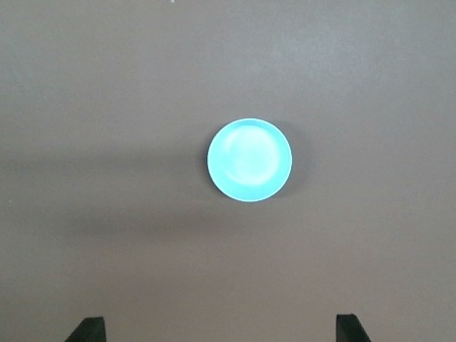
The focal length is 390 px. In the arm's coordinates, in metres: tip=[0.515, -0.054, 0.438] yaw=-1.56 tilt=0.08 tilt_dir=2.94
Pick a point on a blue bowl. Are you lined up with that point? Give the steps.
Blue bowl: at (250, 153)
Spot straight below the gripper: (242, 163)
Offset right in the picture ≈ 0.012 m
Offset up in the picture ≈ 0.016 m
Picture right, in the arm's axes = (cos(yaw), sin(yaw)) = (cos(-1.56), sin(-1.56)) = (0.011, -1.000)
Picture up, in the arm's axes = (-sin(yaw), cos(yaw)) = (1.000, 0.011)
Move = offset right × picture right + offset up × picture up = 0.012 × (0.011, -1.000) + 0.016 × (1.000, 0.011) = (0.016, -0.012) m
Goal = tip + move = (0.515, -0.054) + (0.016, -0.012) = (0.531, -0.066) m
Distance to move = √(0.016² + (-0.012)²) = 0.02000 m
Lined up (within 0.02 m)? 0.02000 ≥ 0.02, so no
